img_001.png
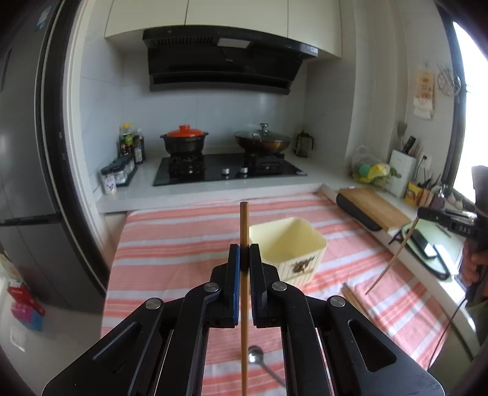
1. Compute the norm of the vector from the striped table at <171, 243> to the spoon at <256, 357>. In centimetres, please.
39.7
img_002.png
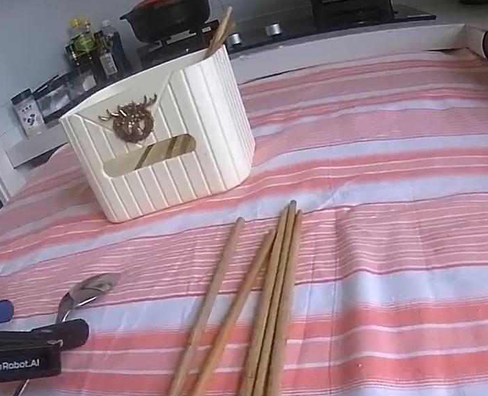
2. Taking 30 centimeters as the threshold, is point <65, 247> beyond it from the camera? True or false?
True.
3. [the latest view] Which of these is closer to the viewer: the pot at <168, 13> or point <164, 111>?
point <164, 111>
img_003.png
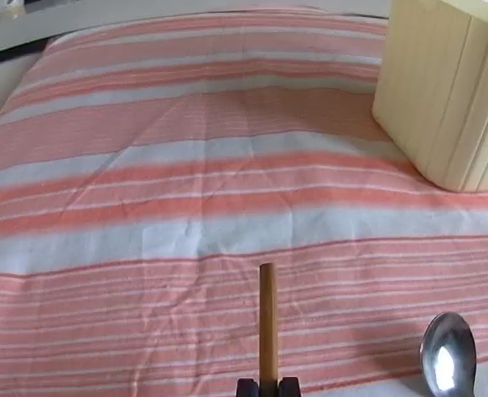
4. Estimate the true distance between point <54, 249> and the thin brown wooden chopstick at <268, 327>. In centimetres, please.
15.1
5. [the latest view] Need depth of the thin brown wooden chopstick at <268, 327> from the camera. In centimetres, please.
12.1
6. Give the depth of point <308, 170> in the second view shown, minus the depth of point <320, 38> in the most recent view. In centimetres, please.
-11.4
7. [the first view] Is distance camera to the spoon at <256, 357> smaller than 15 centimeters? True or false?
False.
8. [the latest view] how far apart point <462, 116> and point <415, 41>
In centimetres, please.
6.8
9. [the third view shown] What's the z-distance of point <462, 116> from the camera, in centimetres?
22.6
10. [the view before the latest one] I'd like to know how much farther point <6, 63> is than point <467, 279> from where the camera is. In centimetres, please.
76.8
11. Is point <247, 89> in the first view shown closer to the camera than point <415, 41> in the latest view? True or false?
False.
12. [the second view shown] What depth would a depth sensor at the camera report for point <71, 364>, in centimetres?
26.0
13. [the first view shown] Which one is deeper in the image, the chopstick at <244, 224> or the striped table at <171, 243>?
striped table
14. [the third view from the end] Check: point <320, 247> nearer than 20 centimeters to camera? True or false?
False.
